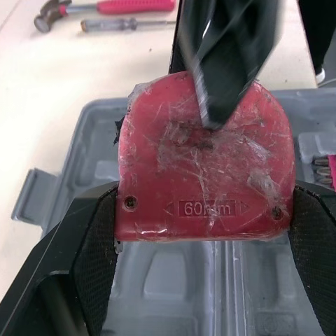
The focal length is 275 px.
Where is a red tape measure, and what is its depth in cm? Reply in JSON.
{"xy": [162, 161], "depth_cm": 9.0}
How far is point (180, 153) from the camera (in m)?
0.090
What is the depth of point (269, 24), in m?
0.064
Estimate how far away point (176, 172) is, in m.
0.089
